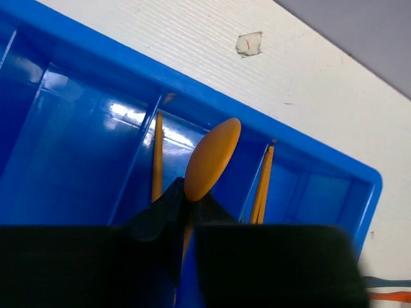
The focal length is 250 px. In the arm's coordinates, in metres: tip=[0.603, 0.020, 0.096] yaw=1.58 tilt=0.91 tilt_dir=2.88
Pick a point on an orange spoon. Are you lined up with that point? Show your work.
Orange spoon: pixel (212, 157)
Going straight down, the gripper lands at: (167, 173)
Gap right in the picture ≈ -0.003 m
Gap up in the picture ≈ 0.017 m
Picture right, in the arm's axes = (cos(yaw), sin(yaw)) = (cos(1.58), sin(1.58)) = (-0.009, 1.000)
Picture up, in the arm's axes = (-sin(yaw), cos(yaw)) = (-1.000, -0.009)
Move = gap right × picture right + gap up × picture up = -0.003 × (-0.009, 1.000) + 0.017 × (-1.000, -0.009) = (-0.017, -0.003) m
New position = tip + move = (0.603, 0.020) + (-0.017, -0.003) = (0.586, 0.017) m
Length of the move = √((-0.017)² + (-0.003)²) = 0.017 m
Lined up (within 0.02 m)? 0.017 < 0.02, so yes
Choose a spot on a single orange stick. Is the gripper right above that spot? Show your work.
Single orange stick: pixel (157, 160)
Going straight down, the gripper lands at: (167, 173)
Gap right in the picture ≈ -0.009 m
Gap up in the picture ≈ 0.011 m
Picture right, in the arm's axes = (cos(yaw), sin(yaw)) = (cos(1.58), sin(1.58)) = (-0.009, 1.000)
Picture up, in the arm's axes = (-sin(yaw), cos(yaw)) = (-1.000, -0.009)
Move = gap right × picture right + gap up × picture up = -0.009 × (-0.009, 1.000) + 0.011 × (-1.000, -0.009) = (-0.011, -0.009) m
New position = tip + move = (0.603, 0.020) + (-0.011, -0.009) = (0.592, 0.011) m
Length of the move = √((-0.011)² + (-0.009)²) = 0.014 m
Lined up (within 0.02 m)? 0.014 < 0.02, so yes
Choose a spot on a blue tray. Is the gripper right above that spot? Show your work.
Blue tray: pixel (77, 160)
Going straight down, the gripper lands at: (167, 173)
Gap right in the picture ≈ -0.072 m
Gap up in the picture ≈ 0.012 m
Picture right, in the arm's axes = (cos(yaw), sin(yaw)) = (cos(1.58), sin(1.58)) = (-0.009, 1.000)
Picture up, in the arm's axes = (-sin(yaw), cos(yaw)) = (-1.000, -0.009)
Move = gap right × picture right + gap up × picture up = -0.072 × (-0.009, 1.000) + 0.012 × (-1.000, -0.009) = (-0.011, -0.072) m
New position = tip + move = (0.603, 0.020) + (-0.011, -0.072) = (0.592, -0.052) m
Length of the move = √((-0.011)² + (-0.072)²) = 0.073 m
Lined up (within 0.02 m)? 0.073 ≥ 0.02, so no
